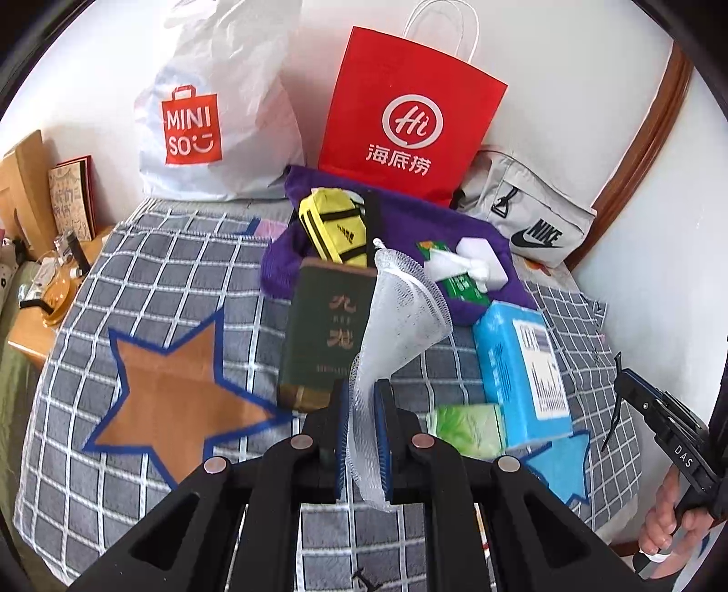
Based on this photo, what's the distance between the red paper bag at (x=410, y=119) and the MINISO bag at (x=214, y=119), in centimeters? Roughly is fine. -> around 25 cm
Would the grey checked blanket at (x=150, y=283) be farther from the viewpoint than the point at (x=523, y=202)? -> no
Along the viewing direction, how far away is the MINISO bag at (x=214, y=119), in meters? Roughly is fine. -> around 0.22 m
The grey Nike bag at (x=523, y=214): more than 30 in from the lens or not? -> no
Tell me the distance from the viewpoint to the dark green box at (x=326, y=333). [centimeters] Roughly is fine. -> around 20 cm
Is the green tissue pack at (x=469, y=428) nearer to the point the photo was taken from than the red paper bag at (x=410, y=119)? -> yes
